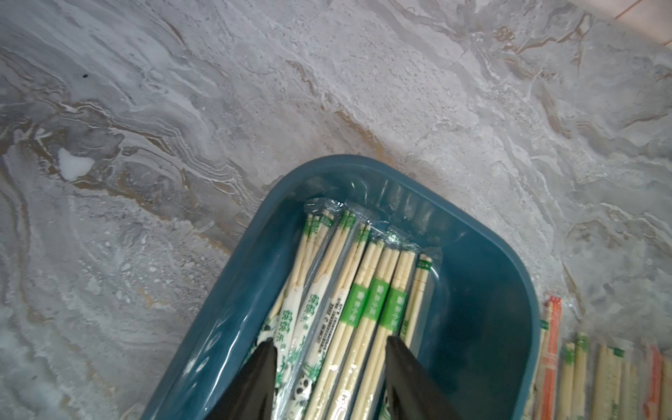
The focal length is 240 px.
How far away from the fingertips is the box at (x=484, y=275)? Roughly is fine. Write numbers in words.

Eleven centimetres

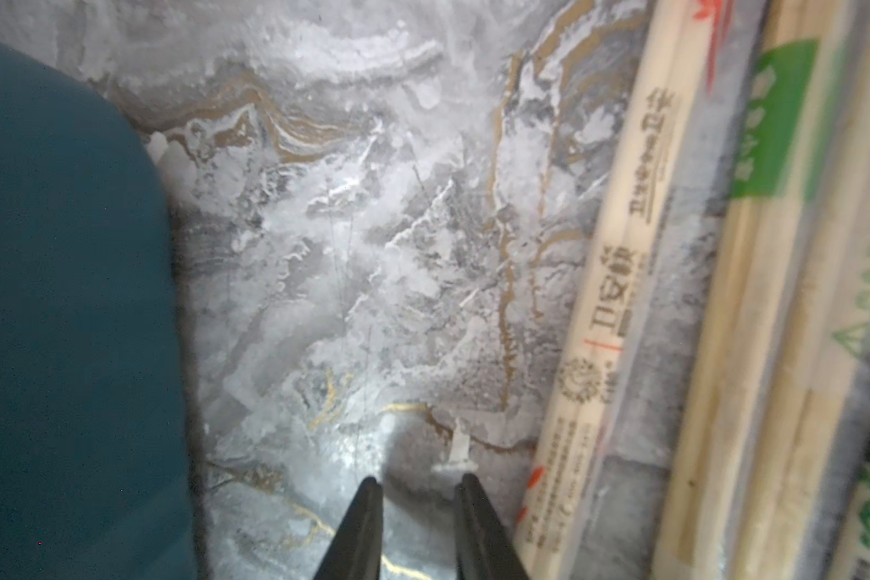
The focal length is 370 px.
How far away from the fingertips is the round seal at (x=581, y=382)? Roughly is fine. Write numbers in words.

Five centimetres

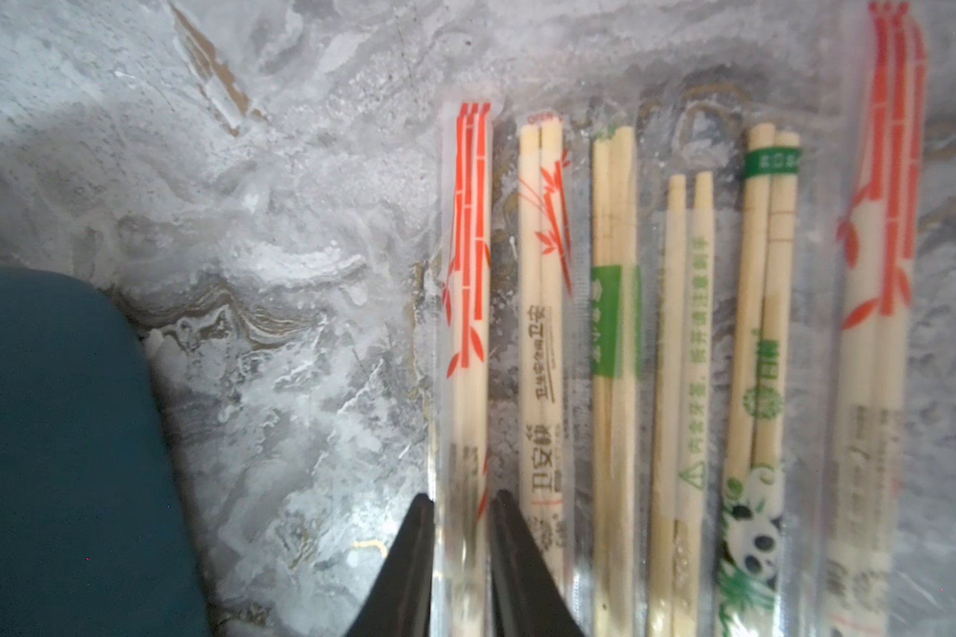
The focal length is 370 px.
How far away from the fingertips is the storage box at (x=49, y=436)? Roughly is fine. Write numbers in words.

Eleven centimetres

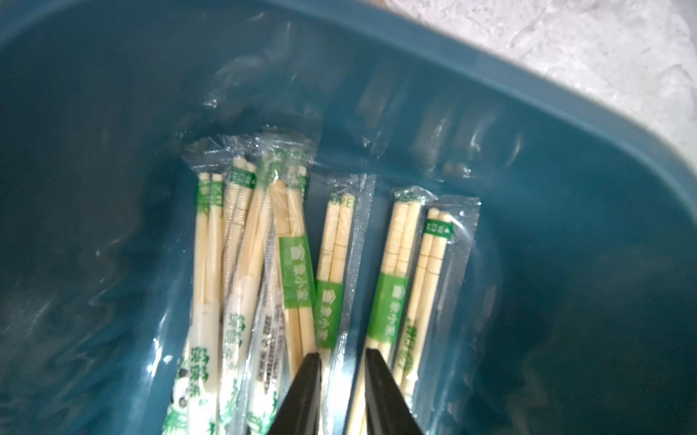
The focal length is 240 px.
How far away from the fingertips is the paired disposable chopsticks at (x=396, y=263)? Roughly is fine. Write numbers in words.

Four centimetres

